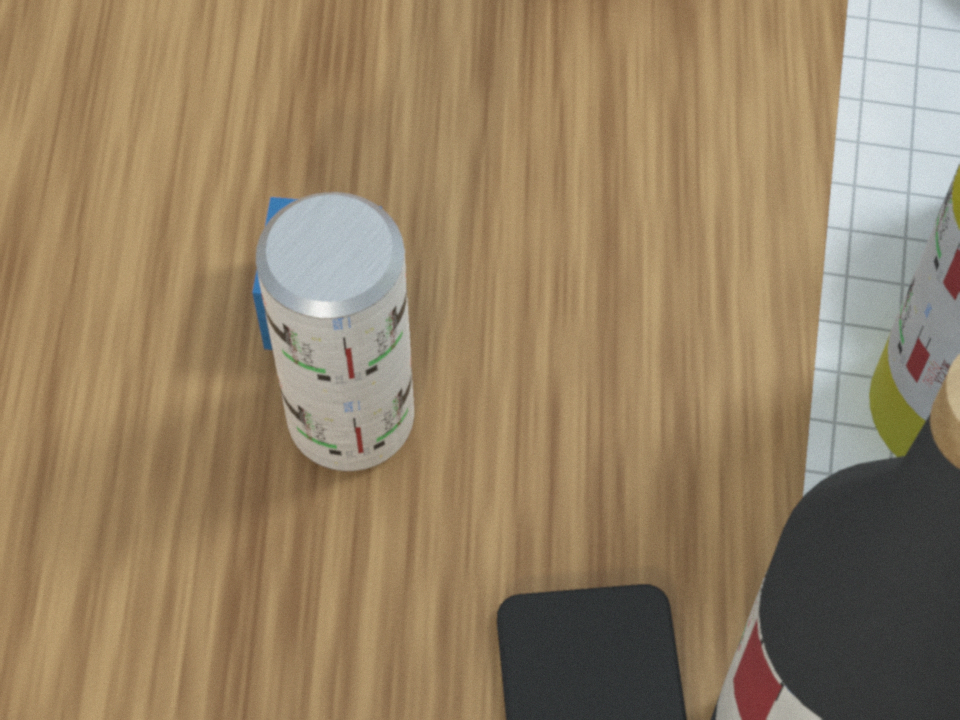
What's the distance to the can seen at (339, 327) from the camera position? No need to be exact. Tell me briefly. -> Close to 64 centimeters.
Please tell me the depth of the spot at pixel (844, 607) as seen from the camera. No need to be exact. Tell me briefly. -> Depth: 50 centimeters.
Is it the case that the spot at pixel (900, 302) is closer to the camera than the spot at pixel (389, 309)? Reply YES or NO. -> NO
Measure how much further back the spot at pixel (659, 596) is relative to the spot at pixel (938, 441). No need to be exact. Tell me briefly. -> By about 28 centimeters.
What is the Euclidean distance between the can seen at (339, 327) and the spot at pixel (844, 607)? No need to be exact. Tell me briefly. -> Around 22 centimeters.
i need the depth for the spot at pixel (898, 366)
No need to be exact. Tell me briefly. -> Somewhere near 71 centimeters.
